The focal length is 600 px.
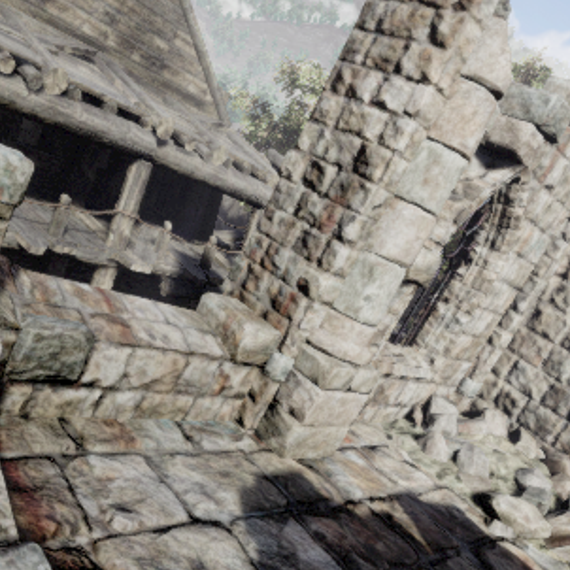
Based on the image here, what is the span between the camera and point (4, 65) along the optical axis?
9231 millimetres

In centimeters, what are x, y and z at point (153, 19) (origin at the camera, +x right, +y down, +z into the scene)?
(-285, -555, 1341)

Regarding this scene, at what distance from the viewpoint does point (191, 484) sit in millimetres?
5167

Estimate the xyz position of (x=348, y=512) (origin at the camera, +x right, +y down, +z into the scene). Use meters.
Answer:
(0.65, 2.38, 6.13)

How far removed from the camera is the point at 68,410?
5.18 metres

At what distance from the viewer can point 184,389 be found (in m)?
6.07

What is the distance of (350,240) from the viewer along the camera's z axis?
637cm

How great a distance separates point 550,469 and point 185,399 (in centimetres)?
658

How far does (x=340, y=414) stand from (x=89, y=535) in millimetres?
3562

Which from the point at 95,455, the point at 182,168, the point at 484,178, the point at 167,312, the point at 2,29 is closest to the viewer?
the point at 95,455

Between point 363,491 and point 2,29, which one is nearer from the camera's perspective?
point 363,491

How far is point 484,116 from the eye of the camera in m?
6.38

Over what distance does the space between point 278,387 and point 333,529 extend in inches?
67.1

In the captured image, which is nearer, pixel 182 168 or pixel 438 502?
pixel 438 502

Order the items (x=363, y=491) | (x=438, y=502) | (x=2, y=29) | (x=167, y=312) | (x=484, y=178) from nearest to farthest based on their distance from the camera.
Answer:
(x=167, y=312) < (x=363, y=491) < (x=438, y=502) < (x=484, y=178) < (x=2, y=29)

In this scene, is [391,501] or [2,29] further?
[2,29]

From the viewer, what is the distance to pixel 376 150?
6352 mm

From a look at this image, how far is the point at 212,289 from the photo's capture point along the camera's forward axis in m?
14.2

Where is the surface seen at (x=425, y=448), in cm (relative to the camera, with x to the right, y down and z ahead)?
(204, 244, 889)

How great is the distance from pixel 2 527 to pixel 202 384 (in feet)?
11.8

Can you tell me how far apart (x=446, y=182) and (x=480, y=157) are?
8.07 ft

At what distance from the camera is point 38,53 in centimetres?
994

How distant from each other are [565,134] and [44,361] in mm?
7605
